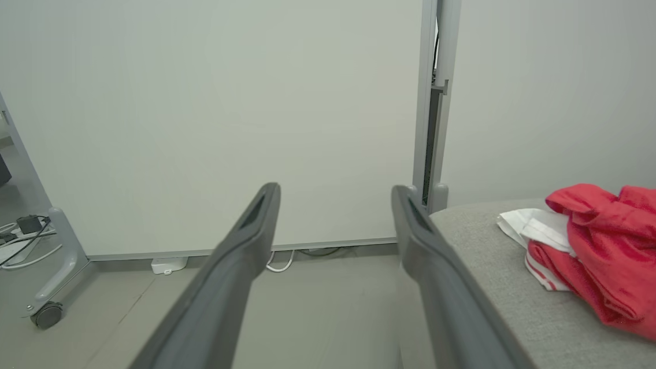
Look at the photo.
Operator: Report the depth value at the black caster at (45, 315). Use cm. Leave out the unit.
Robot: 69.1
Operator: Report the depth value at the small white box at (169, 264). Use cm. Leave out the unit.
Robot: 85.2
Operator: Report the depth value at the light grey woven seat at (548, 331). Use cm. Leave out the unit.
Robot: 22.8
